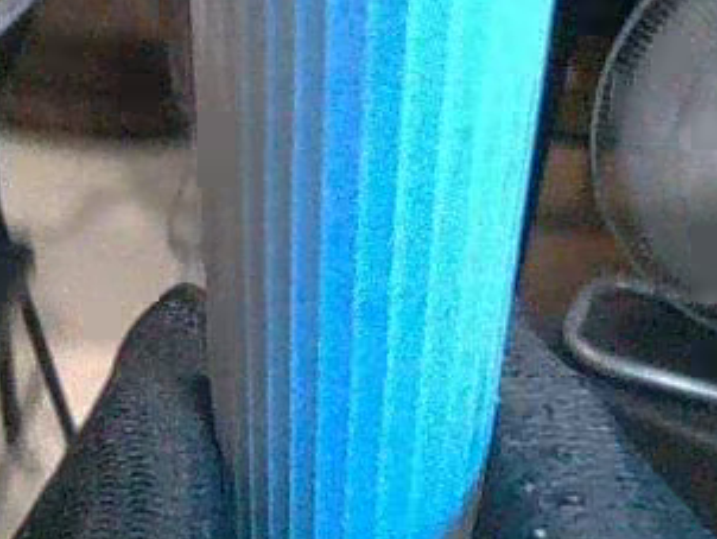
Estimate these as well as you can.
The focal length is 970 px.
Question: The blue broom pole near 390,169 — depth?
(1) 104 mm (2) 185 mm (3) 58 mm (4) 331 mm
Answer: (3) 58 mm

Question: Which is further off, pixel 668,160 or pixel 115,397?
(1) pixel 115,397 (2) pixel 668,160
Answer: (2) pixel 668,160

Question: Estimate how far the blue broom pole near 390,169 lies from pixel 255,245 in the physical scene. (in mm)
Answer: 11 mm

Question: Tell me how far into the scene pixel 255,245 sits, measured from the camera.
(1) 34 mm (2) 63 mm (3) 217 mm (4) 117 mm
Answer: (2) 63 mm

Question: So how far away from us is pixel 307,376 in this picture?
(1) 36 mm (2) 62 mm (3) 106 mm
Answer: (2) 62 mm

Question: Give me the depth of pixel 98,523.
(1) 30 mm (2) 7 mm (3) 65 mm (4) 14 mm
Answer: (3) 65 mm

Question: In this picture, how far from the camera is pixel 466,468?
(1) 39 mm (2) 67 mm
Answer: (2) 67 mm

